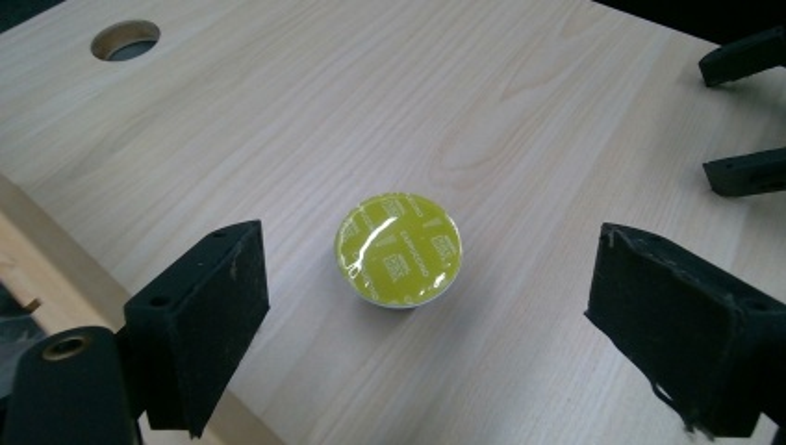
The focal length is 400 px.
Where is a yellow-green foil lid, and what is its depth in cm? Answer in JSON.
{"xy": [399, 249], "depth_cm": 16.8}
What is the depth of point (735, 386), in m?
0.064
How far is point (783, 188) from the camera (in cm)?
20.1
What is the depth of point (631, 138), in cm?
25.0
